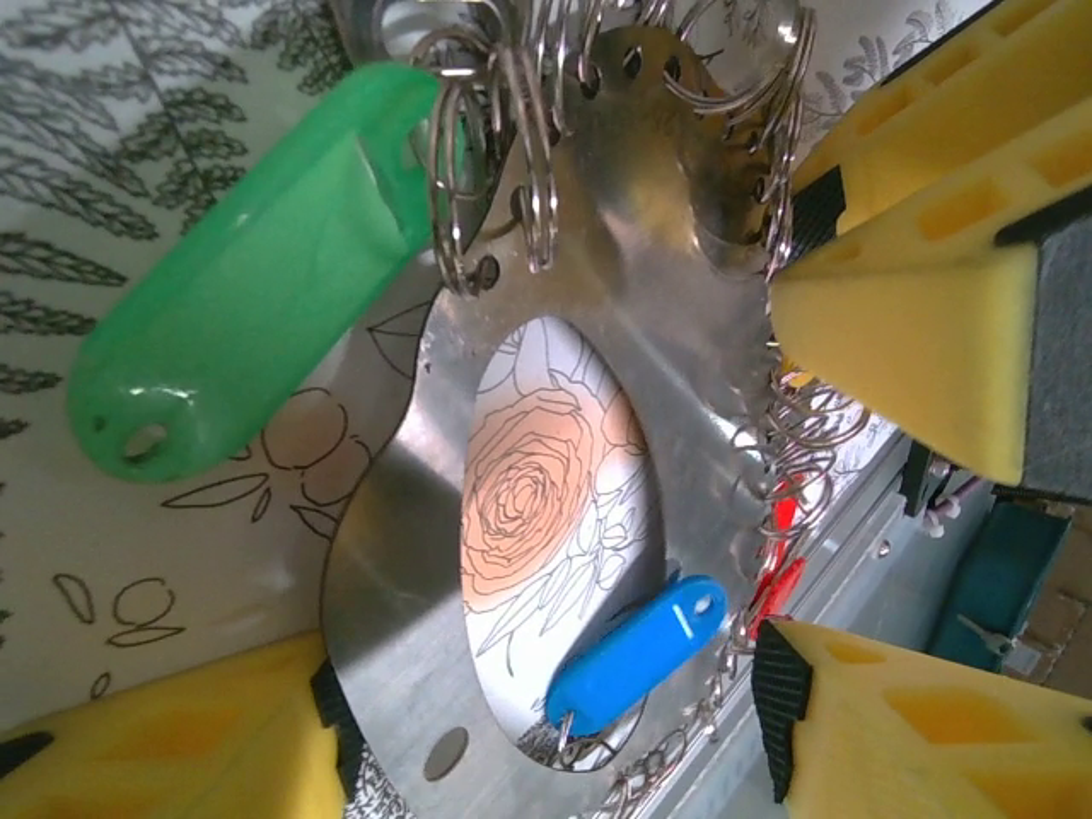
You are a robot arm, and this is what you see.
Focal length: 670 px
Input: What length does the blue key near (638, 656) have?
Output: I'd guess 5.2 cm.
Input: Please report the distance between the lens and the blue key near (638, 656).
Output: Looks like 14.9 cm.
